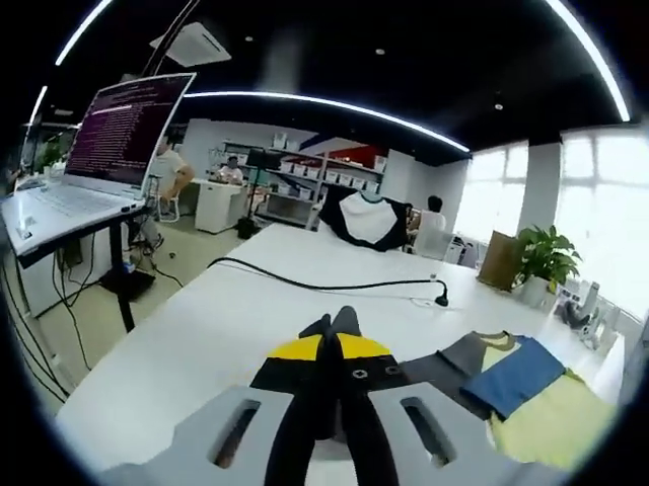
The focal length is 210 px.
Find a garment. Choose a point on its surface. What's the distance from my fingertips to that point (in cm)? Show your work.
Where the fingertips would meet: at (328, 322), depth: about 12.4 cm
Garment: at (368, 222), depth: about 107.8 cm
Ahead = object depth - fingertip depth = 107.8 - 12.4 = 95.4 cm
Right of the fingertips: about 18.8 cm
Down from the fingertips: about -14.3 cm
Straight-line distance = sqrt(ahead^2 + right^2 + down^2) = sqrt(95.4^2 + 18.8^2 + (-14.3)^2) = 98.3 cm
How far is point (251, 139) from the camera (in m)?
4.82
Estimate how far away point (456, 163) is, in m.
4.08
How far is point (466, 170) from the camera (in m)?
3.66
